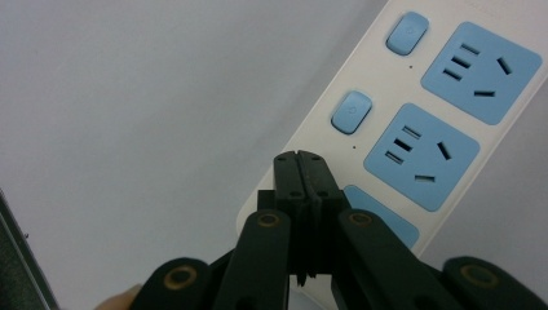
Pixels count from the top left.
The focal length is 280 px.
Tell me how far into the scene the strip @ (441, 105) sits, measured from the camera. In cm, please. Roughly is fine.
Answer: approximately 12 cm
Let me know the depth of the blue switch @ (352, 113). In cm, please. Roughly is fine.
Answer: approximately 12 cm
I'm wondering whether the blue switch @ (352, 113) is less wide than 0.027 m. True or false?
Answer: true
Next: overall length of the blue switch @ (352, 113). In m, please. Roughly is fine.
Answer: approximately 0.02 m
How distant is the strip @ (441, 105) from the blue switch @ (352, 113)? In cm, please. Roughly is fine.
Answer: approximately 4 cm
